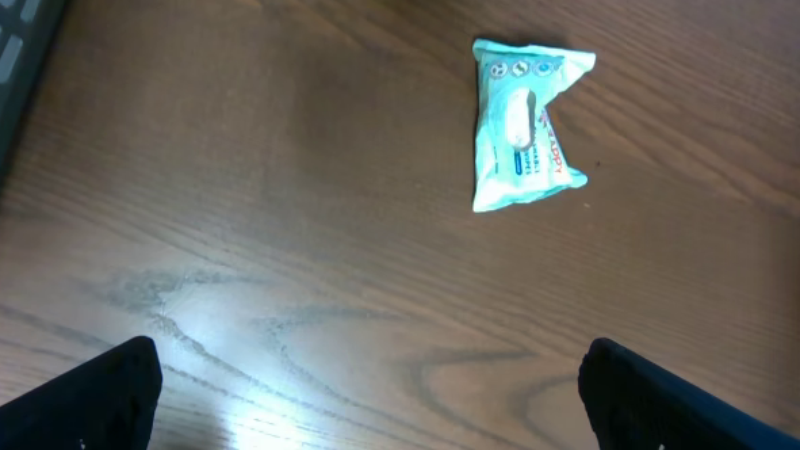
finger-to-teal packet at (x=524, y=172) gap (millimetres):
274
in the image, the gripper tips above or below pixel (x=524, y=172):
below
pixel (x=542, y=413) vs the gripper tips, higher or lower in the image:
lower
